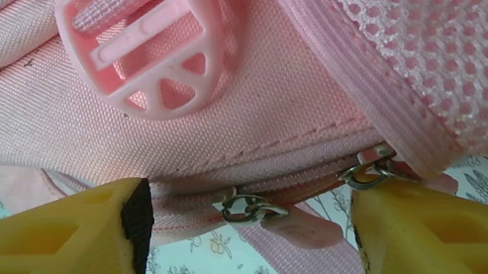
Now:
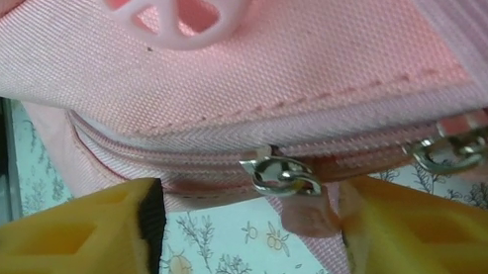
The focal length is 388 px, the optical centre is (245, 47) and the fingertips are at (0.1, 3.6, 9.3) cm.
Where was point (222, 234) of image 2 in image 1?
[168, 247]
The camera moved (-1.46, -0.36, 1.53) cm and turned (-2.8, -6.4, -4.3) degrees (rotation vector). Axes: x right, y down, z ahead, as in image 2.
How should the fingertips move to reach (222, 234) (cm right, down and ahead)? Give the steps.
Match in image 1: (168, 247)
Lens distortion: small
Without the rotation = (168, 247) rotated by (2.8, 6.4, 4.3) degrees = (200, 216)
Shift in x = 200 − 222 = -22 px
Pixels from centre = 200 − 245 = -45 px
Depth = (focal length × move right − pixels from centre × move ahead) ÷ shift = (388 × (-1.46) − (-45) × 1.53) ÷ (-22) = (-566.48 − (-68.85)) ÷ (-22) = -497.63 ÷ (-22) = 22.6 cm
Right of the camera = (x − centre x) × depth ÷ focal length = (222 − 245) × 22.6 ÷ 388 = -1.3 cm
Down from the camera = (y − centre y) × depth ÷ focal length = (234 − 47) × 22.6 ÷ 388 = 10.9 cm
Offset = (right, down, depth) − fingertips = (-1.3, 10.9, 22.6) − (0.1, 3.6, 9.3) = (-1.4, 7.3, 13.3) cm
Between the fingers? no
